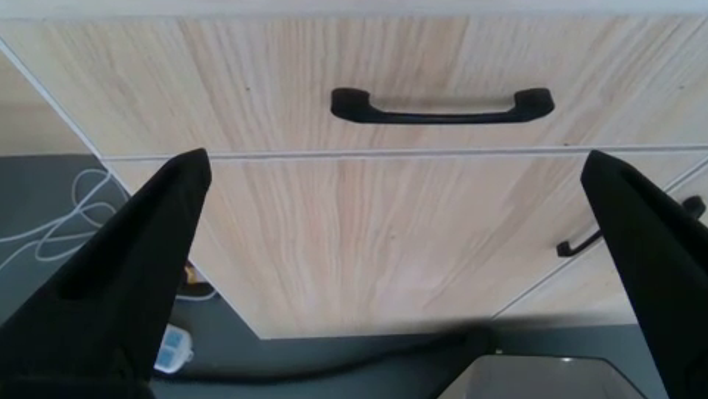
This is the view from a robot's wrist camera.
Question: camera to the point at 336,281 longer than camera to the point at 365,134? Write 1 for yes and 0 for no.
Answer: 1

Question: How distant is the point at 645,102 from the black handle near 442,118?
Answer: 0.130 m

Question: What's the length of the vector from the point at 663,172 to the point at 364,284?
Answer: 0.358 m

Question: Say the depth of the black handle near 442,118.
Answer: 0.273 m

